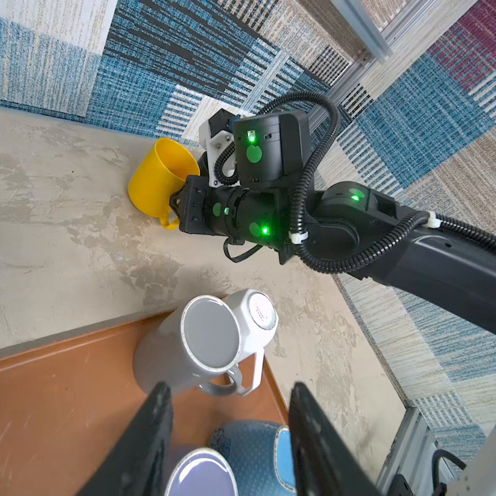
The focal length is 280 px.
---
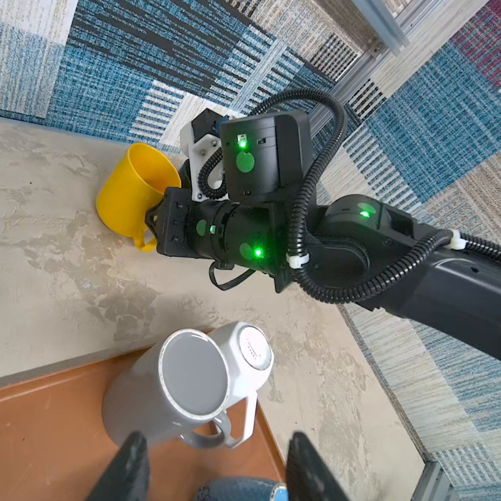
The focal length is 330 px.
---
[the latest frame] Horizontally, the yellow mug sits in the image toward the left.
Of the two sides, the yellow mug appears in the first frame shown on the left.
